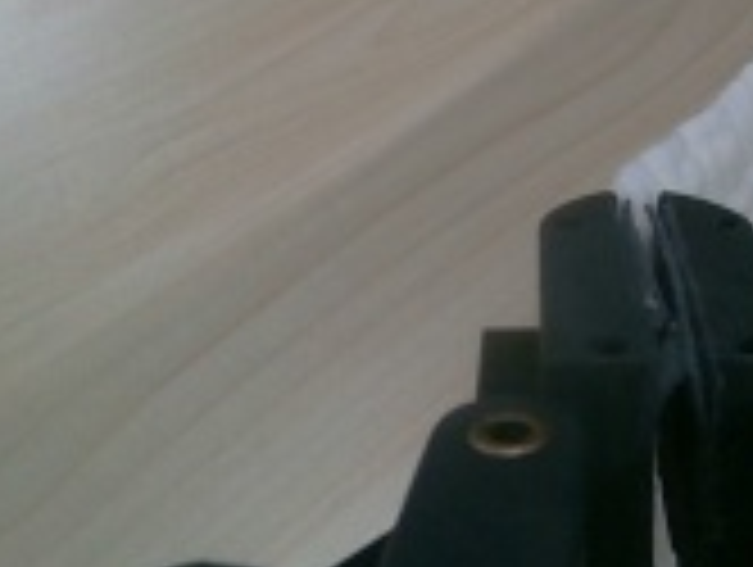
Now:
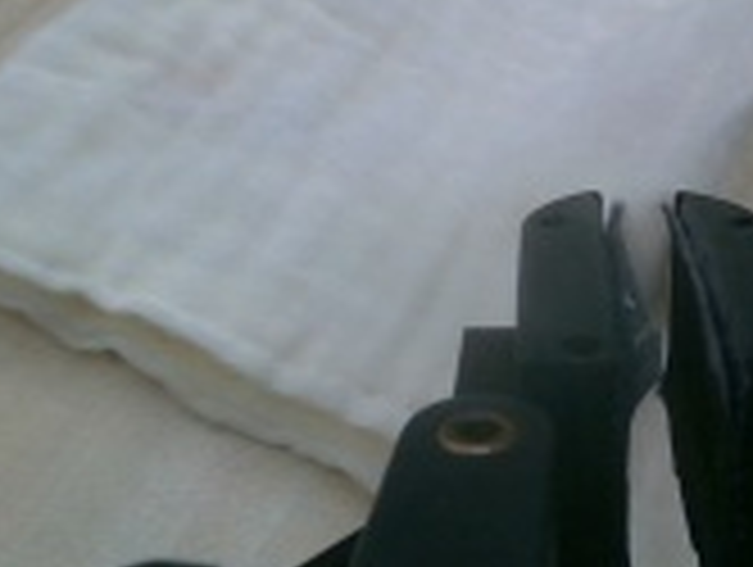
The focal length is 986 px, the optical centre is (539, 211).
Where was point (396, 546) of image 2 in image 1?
on the gripper
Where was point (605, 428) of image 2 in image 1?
on the gripper
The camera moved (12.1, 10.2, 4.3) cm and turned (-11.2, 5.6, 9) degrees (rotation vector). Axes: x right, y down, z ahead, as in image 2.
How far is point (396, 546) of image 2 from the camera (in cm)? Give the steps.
Match in image 1: it moves with the camera, so can't triangulate
Depth ≈ 5.8 cm
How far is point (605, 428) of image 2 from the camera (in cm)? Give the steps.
Match in image 1: it moves with the camera, so can't triangulate
Depth ≈ 7.6 cm
